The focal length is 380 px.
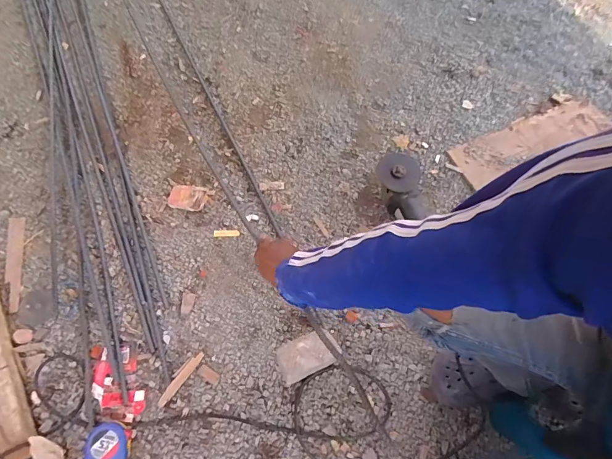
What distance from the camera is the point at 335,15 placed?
4.023ft

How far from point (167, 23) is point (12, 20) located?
46.3 cm

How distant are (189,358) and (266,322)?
0.165 m

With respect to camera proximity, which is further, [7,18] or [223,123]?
[7,18]

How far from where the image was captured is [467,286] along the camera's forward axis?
0.291 m

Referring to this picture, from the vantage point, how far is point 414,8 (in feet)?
4.147

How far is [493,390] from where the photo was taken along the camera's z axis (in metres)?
0.680

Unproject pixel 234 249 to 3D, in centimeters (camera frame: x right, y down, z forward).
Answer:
(-16.2, 4.6, 86.4)

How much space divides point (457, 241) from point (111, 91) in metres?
1.086

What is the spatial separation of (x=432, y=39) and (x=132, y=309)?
117.2 cm

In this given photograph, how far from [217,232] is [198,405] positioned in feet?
1.197

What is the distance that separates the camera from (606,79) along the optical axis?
1180 mm

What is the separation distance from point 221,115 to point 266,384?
0.699m

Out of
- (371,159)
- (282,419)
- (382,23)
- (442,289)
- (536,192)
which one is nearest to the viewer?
(536,192)

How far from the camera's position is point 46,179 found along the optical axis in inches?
36.22

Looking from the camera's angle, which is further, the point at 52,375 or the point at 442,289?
the point at 52,375

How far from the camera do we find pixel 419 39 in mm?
1211

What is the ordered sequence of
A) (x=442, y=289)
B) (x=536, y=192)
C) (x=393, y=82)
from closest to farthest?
(x=536, y=192), (x=442, y=289), (x=393, y=82)

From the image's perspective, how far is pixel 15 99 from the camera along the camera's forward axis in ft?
3.367

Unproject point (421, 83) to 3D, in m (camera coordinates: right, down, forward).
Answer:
(0.339, -0.430, 1.120)

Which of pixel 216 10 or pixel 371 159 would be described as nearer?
pixel 371 159

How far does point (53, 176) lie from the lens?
925 millimetres

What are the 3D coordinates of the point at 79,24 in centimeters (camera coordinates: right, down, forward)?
(-68.6, -62.3, 115.5)
